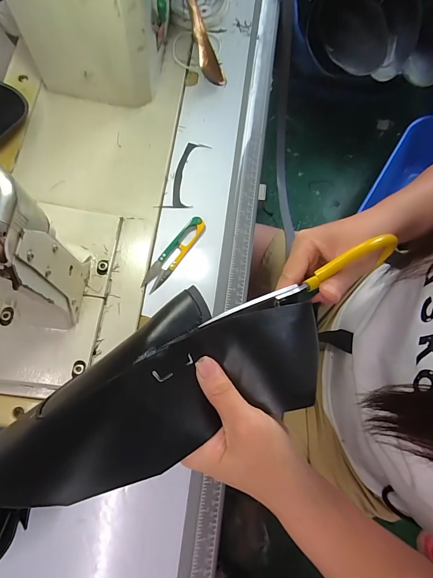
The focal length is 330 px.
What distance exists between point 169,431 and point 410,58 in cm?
131.4

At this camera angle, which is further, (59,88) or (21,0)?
(59,88)

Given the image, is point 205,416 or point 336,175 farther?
point 336,175

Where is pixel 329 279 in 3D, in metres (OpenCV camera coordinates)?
(0.089, -0.008, 0.257)

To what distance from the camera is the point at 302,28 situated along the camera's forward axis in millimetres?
956

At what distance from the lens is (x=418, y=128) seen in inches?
43.18

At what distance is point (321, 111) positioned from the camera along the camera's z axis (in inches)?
49.06

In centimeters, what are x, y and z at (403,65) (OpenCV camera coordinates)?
(57.8, -69.0, 101.5)

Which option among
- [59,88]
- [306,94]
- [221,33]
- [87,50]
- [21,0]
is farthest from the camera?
[306,94]

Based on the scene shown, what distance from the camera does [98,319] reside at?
35.7cm

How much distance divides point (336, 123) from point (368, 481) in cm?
128.2

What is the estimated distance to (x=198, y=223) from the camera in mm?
385

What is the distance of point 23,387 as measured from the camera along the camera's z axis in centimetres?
33.3

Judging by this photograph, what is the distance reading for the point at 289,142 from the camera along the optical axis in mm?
1297

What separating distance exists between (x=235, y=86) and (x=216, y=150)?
0.345 ft

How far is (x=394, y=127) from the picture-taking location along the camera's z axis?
50.38 inches

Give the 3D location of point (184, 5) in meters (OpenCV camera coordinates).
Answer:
(-0.046, -0.410, 0.475)

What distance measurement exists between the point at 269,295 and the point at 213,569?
0.285m

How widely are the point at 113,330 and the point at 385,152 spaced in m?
1.321

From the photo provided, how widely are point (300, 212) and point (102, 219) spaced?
3.237 feet

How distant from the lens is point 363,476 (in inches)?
15.71

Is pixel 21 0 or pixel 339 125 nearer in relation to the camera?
pixel 21 0

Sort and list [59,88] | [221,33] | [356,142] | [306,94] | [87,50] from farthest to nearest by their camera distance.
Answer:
[356,142] → [306,94] → [221,33] → [59,88] → [87,50]
